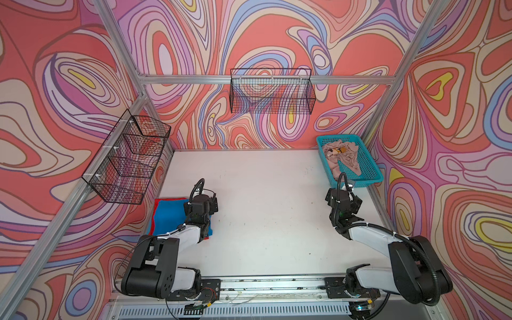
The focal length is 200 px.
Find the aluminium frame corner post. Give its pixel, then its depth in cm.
(393, 93), 97.3 cm
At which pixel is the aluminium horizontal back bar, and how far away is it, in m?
(143, 77), 0.895 m
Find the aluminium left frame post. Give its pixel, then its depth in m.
(50, 240), 0.498 m
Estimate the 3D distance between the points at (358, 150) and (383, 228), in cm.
70.5
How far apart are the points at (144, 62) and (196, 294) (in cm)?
97.8
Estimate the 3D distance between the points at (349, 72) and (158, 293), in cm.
110.1
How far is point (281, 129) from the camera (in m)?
1.19
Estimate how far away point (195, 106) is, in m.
1.06
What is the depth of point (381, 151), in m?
1.07
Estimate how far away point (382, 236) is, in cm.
52.4
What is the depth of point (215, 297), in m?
0.72
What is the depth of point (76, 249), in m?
0.60
